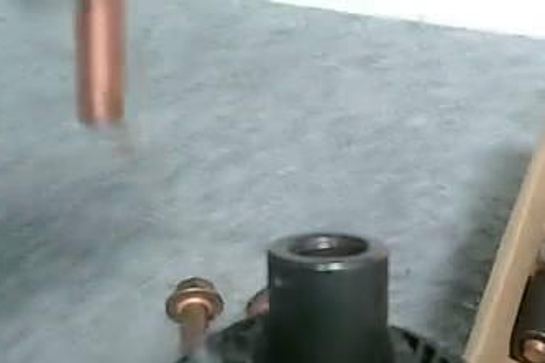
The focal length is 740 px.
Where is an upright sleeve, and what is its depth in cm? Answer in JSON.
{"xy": [324, 329], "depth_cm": 10.8}
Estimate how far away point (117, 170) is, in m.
0.349
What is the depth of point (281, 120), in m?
0.383
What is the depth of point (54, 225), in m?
0.316
